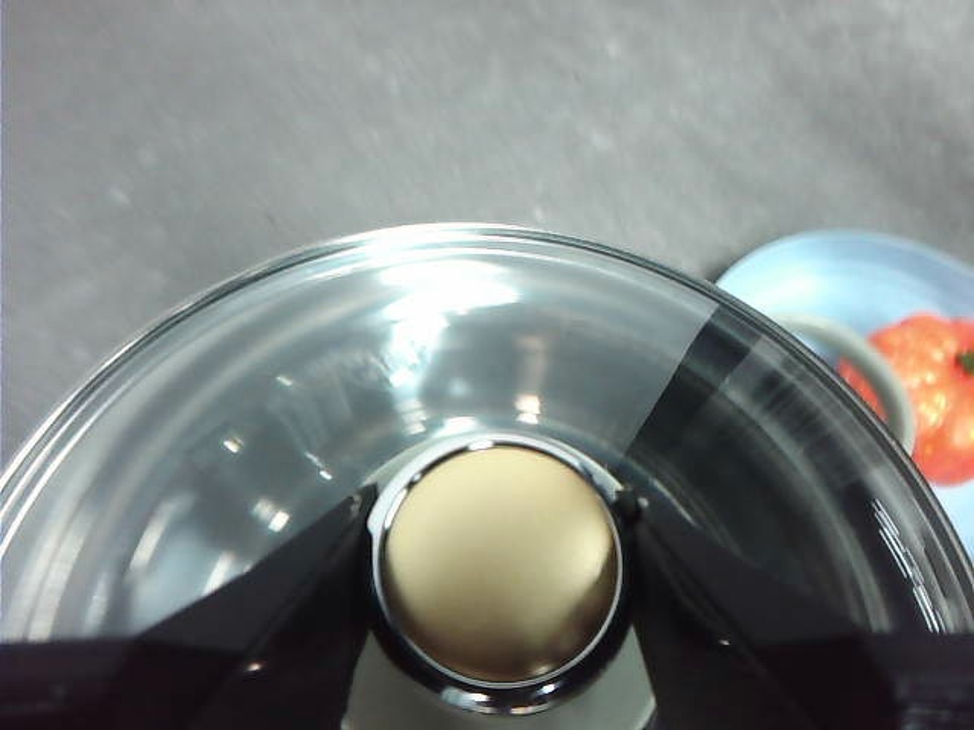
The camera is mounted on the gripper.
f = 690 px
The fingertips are 0.190 m off the table.
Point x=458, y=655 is 0.210 m above the table.
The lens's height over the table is 0.320 m.
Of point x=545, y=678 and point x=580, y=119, point x=580, y=119 is lower.
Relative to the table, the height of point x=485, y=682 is 0.210 m.
